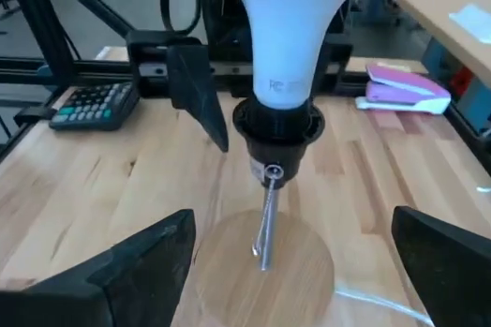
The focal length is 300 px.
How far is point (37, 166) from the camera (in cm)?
41.1
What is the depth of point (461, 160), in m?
0.467
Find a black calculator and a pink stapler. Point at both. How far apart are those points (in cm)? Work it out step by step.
Black calculator: pixel (94, 101), depth ≈ 48.1 cm
Pink stapler: pixel (409, 89), depth ≈ 51.9 cm
Gap across the image ≈ 52.3 cm
Depth gap = 51.9 - 48.1 = 3.8 cm
Distance = √(gap across the image² + depth gap²) = √(52.3² + 3.8²) = 52.4 cm
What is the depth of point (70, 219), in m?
0.354
